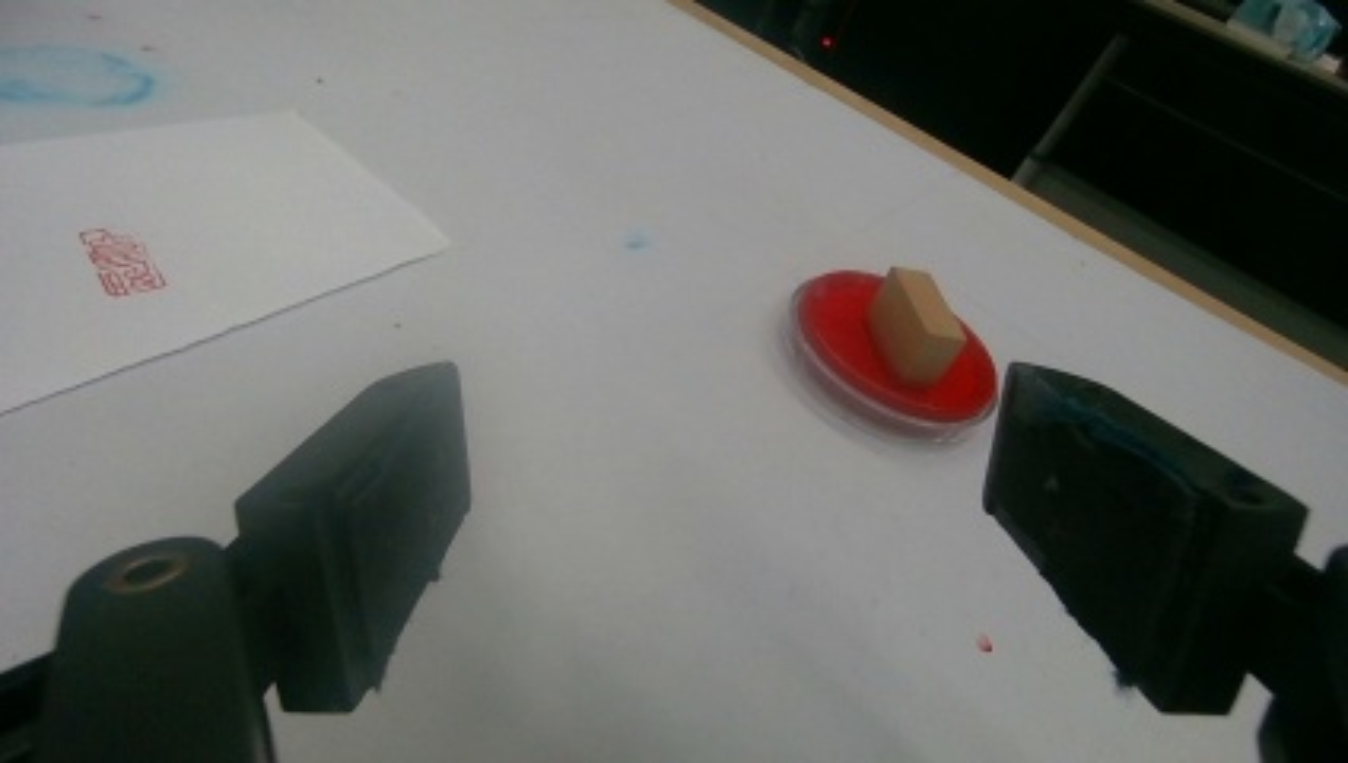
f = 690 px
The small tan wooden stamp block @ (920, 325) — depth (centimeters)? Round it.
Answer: 22 centimeters
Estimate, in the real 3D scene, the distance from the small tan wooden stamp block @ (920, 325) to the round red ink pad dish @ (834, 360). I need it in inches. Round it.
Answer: 1 inch
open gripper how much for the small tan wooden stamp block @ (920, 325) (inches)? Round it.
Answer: 1 inch
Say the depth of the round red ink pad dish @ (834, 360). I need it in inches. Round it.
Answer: 9 inches
